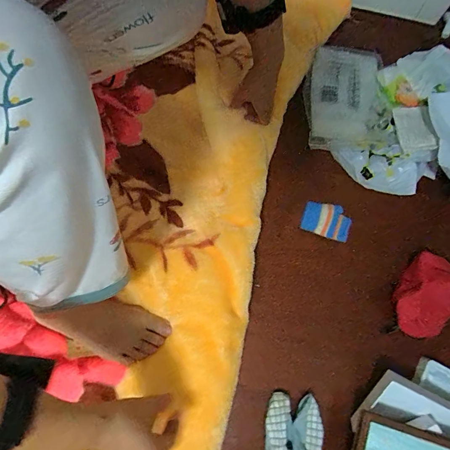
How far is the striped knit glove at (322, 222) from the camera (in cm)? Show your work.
Opposite edges: (303, 213), (350, 226)
Actual size ≈ 8.4 cm
Size in the image = √((350 − 303)² + (226 − 213)²) = 49 px
Focal length ≈ 330 px
Depth = focal length × actual size / size in the image = 330 × 8.4 / 49 = 56.6 cm
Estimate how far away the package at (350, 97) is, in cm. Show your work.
Opposite edges: (350, 48), (350, 148)
Actual size ≈ 18.2 cm
Size in the image = 148 − 48 = 100 px
Depth = focal length × actual size / size in the image = 330 × 18.2 / 100 = 60.1 cm
